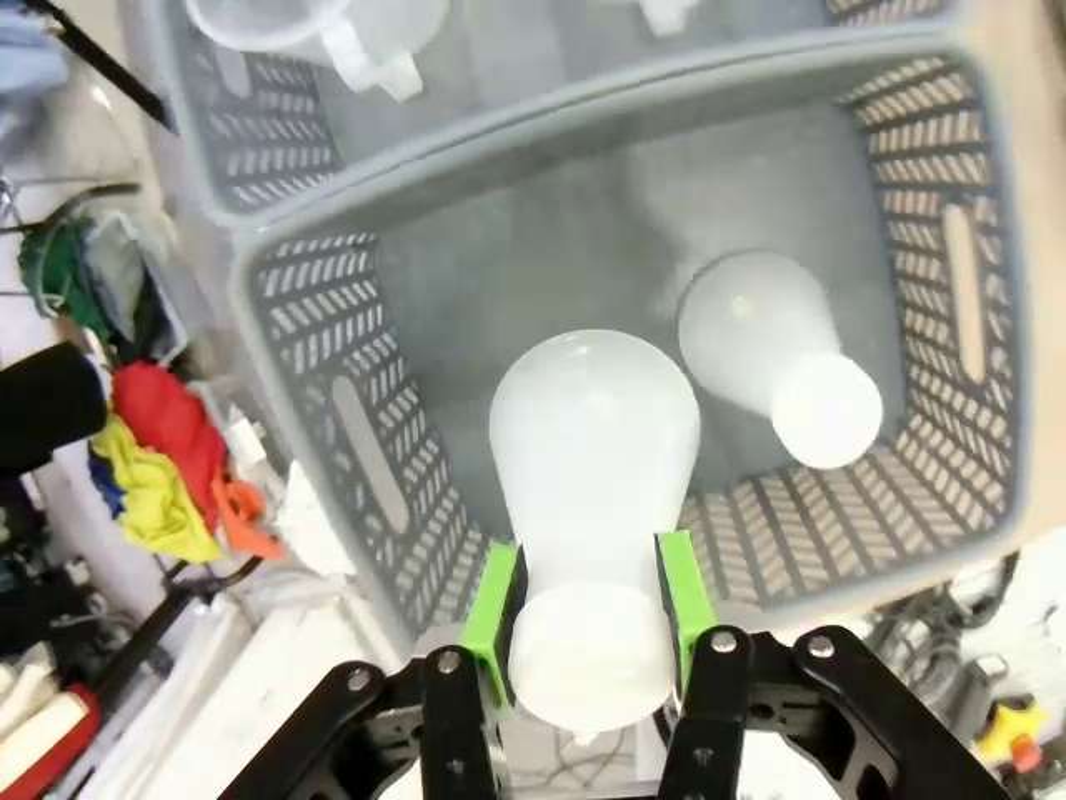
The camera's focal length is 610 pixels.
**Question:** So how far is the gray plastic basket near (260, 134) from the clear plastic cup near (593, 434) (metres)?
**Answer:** 0.203 m

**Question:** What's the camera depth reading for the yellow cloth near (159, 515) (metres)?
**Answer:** 1.209 m

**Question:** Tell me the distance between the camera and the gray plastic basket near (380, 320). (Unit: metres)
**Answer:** 0.328 m

